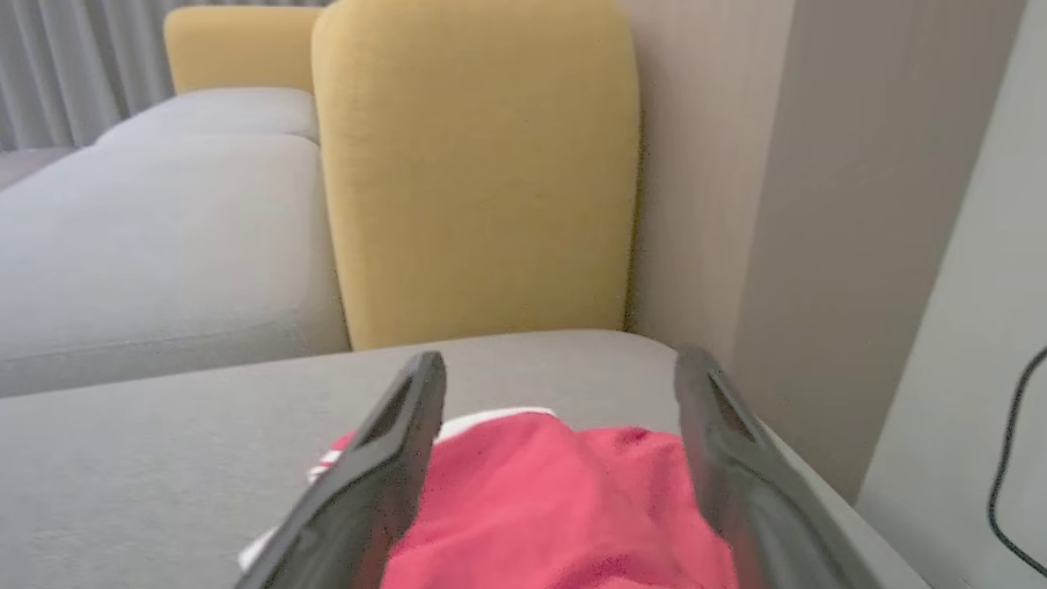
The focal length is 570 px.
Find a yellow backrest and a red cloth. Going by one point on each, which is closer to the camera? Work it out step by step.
Yellow backrest: at (476, 88), depth ≈ 49.6 cm
Red cloth: at (558, 584), depth ≈ 18.8 cm
Depths: 18.8 < 49.6
Closer: red cloth
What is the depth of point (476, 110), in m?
0.503
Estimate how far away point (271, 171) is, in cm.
105.7
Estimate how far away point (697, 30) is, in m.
0.506
